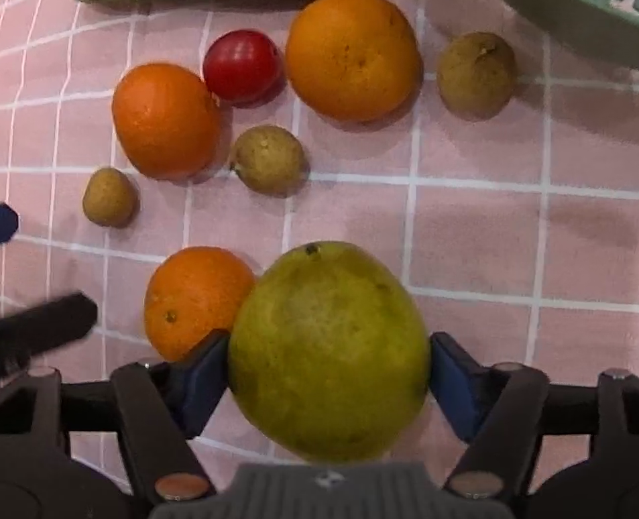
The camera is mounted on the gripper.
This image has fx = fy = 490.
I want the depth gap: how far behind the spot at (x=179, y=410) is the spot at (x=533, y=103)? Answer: About 6.1 centimeters.
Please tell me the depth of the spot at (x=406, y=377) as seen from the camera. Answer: About 11.6 centimeters.
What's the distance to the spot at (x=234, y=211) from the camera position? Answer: About 19.7 centimeters.
